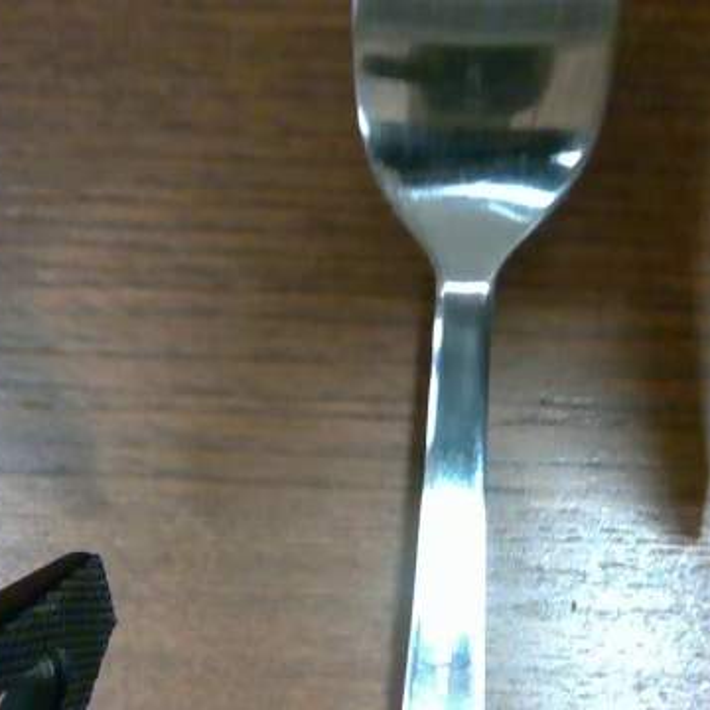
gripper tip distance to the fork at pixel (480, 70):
71 mm
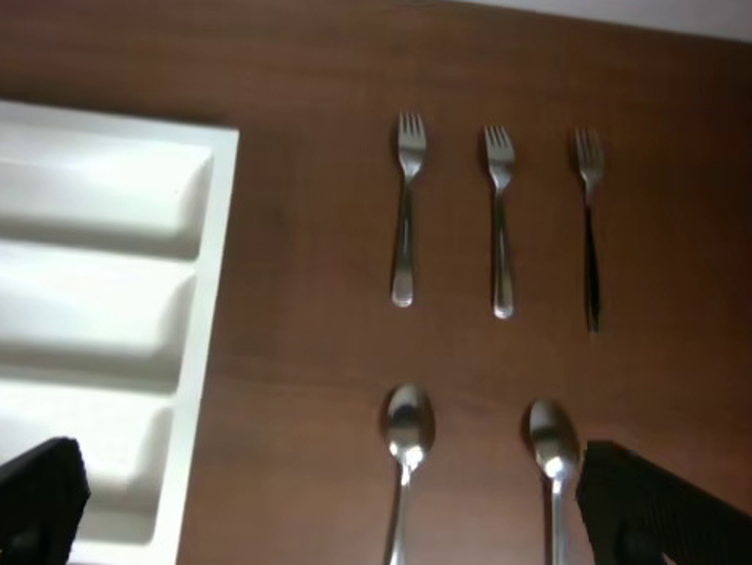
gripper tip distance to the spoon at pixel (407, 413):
354 mm
